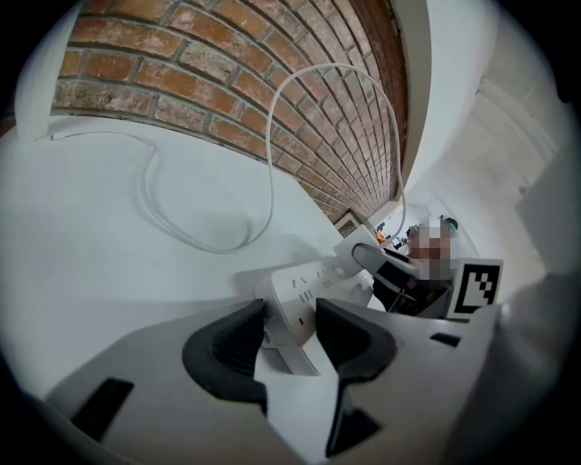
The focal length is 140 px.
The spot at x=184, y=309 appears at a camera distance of 77 mm.
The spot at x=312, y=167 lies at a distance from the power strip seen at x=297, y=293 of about 564 mm.
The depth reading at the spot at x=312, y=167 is 554 mm.
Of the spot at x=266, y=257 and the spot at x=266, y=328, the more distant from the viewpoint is the spot at x=266, y=257.
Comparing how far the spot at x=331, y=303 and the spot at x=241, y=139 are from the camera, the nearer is the spot at x=331, y=303.
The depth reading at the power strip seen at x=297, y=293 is 108 mm.
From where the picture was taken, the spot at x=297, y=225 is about 270 mm away.
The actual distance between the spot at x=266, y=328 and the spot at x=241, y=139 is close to 407 mm.
